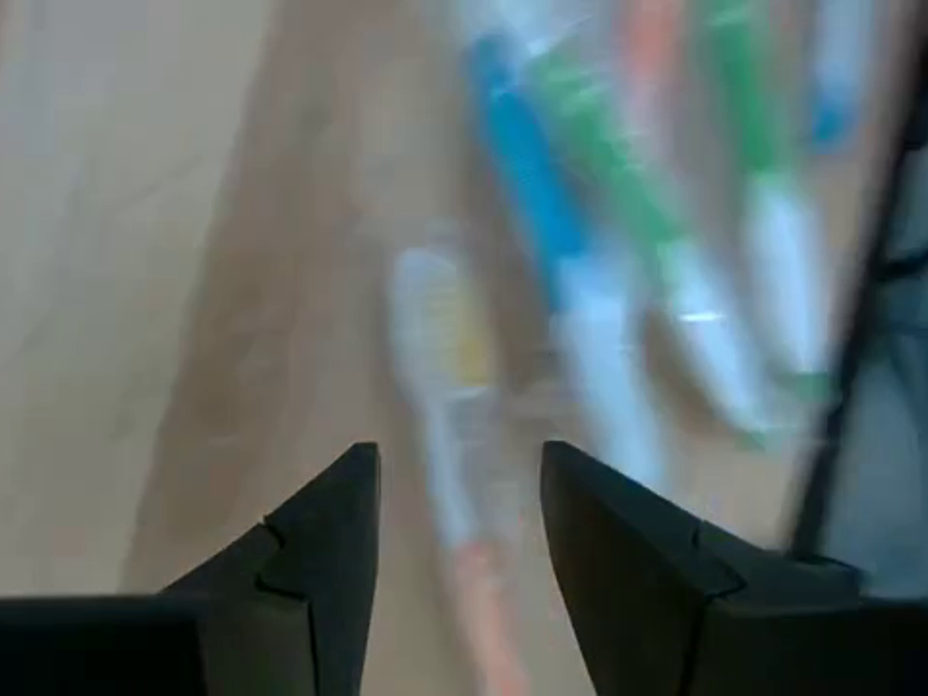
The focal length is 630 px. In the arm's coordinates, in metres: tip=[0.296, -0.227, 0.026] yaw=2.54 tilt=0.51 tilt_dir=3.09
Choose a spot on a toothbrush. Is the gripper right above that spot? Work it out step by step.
Toothbrush: pixel (783, 229)
Spot straight below the gripper: (386, 430)
Error right in the picture ≈ 0.114 m
Error up in the picture ≈ 0.047 m
Picture right, in the arm's axes = (cos(yaw), sin(yaw)) = (cos(2.54), sin(2.54)) = (-0.824, 0.566)
Picture up, in the arm's axes = (-sin(yaw), cos(yaw)) = (-0.566, -0.824)
Move = error right × picture right + error up × picture up = 0.114 × (-0.824, 0.566) + 0.047 × (-0.566, -0.824) = (-0.121, 0.026) m
Goal = tip + move = (0.296, -0.227) + (-0.121, 0.026) = (0.175, -0.201) m
Distance to move = √((-0.121)² + 0.026²) = 0.124 m
Lined up (within 0.02 m)? 0.124 ≥ 0.02, so no
